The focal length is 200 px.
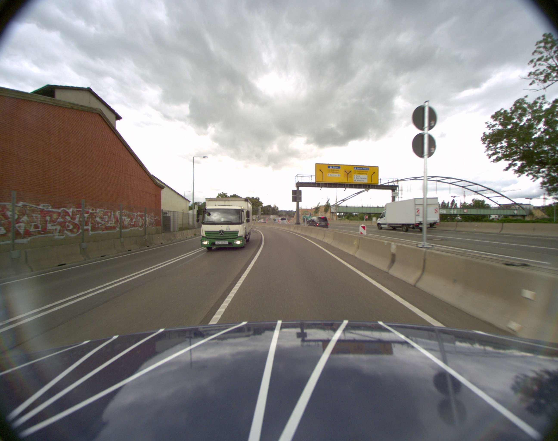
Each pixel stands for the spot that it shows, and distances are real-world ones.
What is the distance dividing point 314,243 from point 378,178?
19309 millimetres

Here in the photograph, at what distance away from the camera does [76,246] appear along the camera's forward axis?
35.3ft

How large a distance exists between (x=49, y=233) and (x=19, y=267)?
10.8ft

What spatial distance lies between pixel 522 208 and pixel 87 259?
408 feet

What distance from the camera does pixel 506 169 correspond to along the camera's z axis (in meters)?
17.1

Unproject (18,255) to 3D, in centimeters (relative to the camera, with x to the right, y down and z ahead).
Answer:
(-917, 117, 688)

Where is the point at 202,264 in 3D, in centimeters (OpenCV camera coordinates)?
(-321, 171, 804)

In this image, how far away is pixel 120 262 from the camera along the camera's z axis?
9.13 m

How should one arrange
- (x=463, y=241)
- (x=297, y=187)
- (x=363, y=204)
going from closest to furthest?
1. (x=463, y=241)
2. (x=297, y=187)
3. (x=363, y=204)

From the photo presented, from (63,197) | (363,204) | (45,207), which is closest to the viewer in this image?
(45,207)

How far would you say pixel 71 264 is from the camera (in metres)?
8.51

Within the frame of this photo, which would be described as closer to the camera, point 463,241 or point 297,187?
point 463,241

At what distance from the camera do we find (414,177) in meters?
74.5

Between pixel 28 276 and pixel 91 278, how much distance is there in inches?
109

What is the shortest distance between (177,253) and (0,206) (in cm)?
657

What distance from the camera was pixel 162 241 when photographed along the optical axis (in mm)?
16502

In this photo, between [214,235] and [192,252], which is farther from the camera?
[192,252]

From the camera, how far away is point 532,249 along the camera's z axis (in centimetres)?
852

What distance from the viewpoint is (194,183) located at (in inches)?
1165

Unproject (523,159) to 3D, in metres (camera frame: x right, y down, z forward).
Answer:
(20.32, -5.29, 16.34)

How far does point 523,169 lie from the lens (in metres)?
19.1

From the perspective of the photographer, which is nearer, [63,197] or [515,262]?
[515,262]

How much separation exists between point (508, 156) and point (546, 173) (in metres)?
6.99
